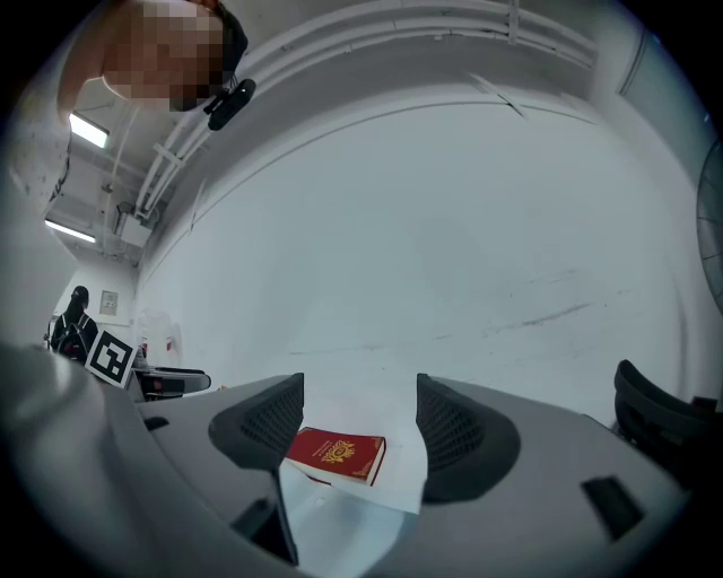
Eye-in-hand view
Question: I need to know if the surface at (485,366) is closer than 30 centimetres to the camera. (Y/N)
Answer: N

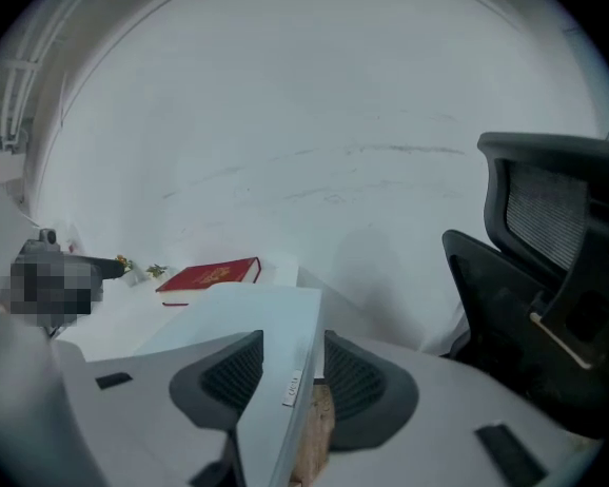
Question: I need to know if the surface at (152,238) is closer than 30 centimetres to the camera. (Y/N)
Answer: N

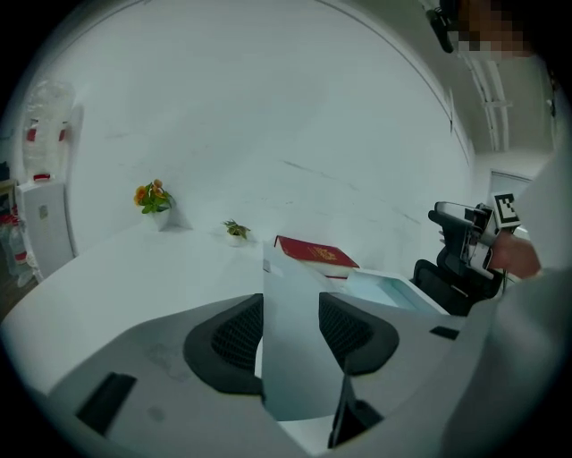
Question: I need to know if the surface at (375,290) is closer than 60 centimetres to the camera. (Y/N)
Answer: Y

